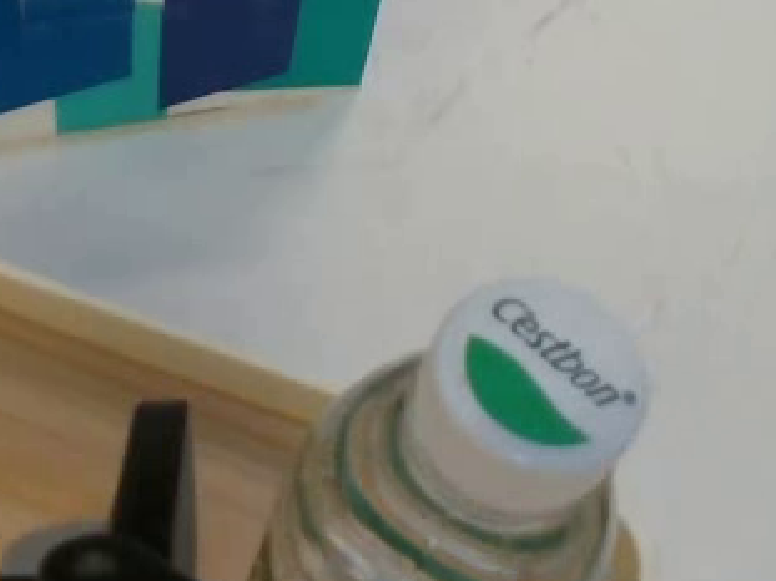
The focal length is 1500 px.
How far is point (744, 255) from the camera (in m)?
0.45
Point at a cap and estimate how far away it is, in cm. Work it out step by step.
Location: (532, 390)
Edges: (470, 496), (588, 296)
Size in pixels = √((588 - 470)² + (496 - 296)²) = 232 px
Real size ≈ 3.5 cm
Distance = focal length · real size / size in pixels = 1500 · 3.5 / 232 = 22.6 cm
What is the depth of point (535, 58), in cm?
48.4
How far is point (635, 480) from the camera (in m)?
0.41
